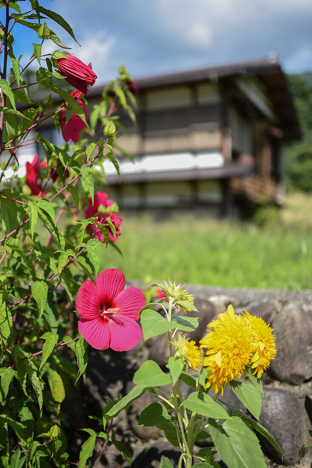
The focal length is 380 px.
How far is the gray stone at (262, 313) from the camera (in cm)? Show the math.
Edges: (247, 308), (271, 323)
Actual size ≈ 12.5 cm
Size in the image = √((271 − 247)² + (323 − 308)²) = 28 px
Distance from the camera = focal length × actual size ÷ size in the image = 380 × 12.5 ÷ 28 = 169.6 cm
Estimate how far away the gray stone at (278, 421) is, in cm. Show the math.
Edges: (284, 390), (278, 462)
Actual size ≈ 26.8 cm
Size in the image = √((284 − 278)² + (462 − 390)²) = 72 px
Distance from the camera = focal length × actual size ÷ size in the image = 380 × 26.8 ÷ 72 = 141.4 cm
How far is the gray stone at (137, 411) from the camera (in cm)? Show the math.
Edges: (131, 382), (138, 437)
Actual size ≈ 23.6 cm
Size in the image = √((138 − 131)² + (437 − 382)²) = 55 px
Distance from the camera = focal length × actual size ÷ size in the image = 380 × 23.6 ÷ 55 = 163.1 cm
